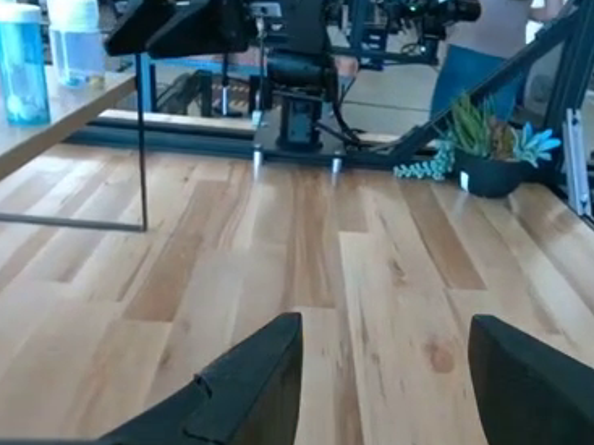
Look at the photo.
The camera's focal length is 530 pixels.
- extra depth of pixel x=348, y=264 over pixel x=67, y=337: 11.8 centimeters
- 3D distance between pixel x=458, y=105 and pixel x=146, y=390: 51.0 centimeters
- farthest of pixel x=458, y=105 and pixel x=146, y=390: Pixel x=458, y=105
- straight-line distance pixel x=368, y=269 to pixel x=67, y=337: 25.6 centimeters
- more distant of pixel x=470, y=402 / pixel x=319, y=211: Pixel x=319, y=211
- range to pixel x=368, y=269: 49.0 centimeters
- 3D dist pixel x=470, y=402 to pixel x=319, y=211: 30.7 centimeters
